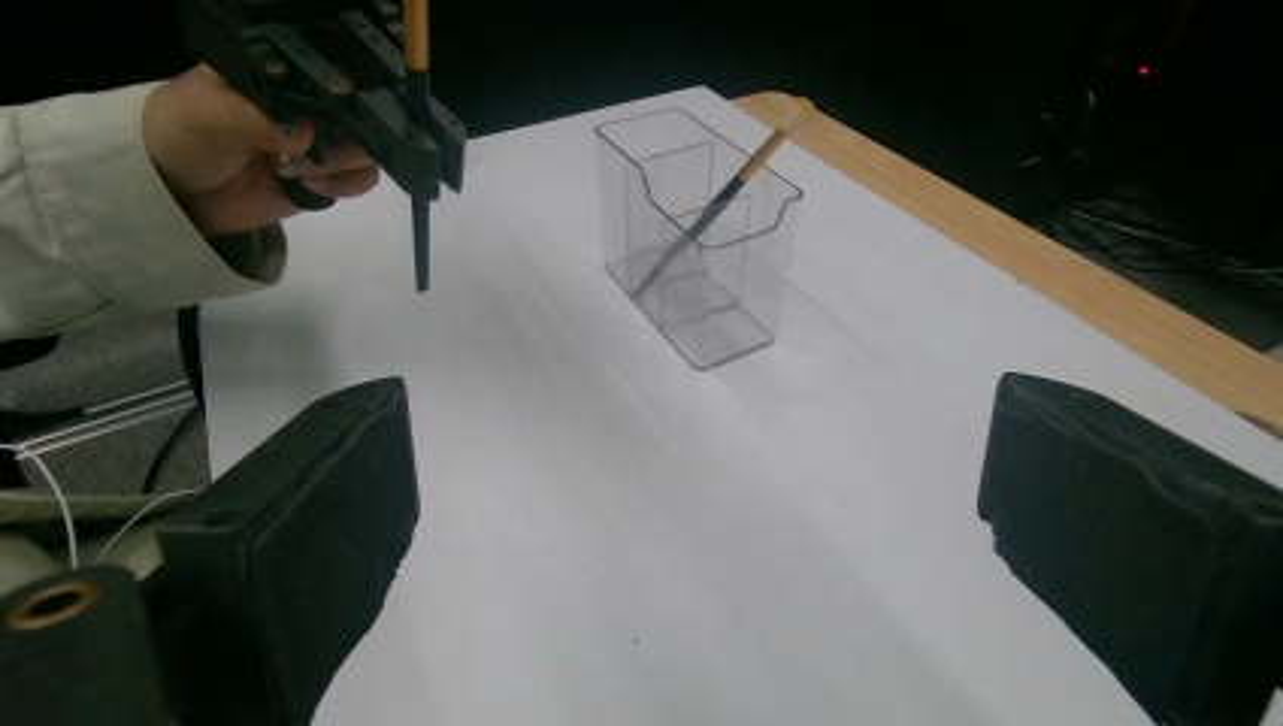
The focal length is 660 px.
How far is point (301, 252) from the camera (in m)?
0.481
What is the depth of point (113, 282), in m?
0.318
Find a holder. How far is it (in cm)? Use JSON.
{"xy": [727, 288], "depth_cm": 35.5}
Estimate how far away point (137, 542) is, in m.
0.384
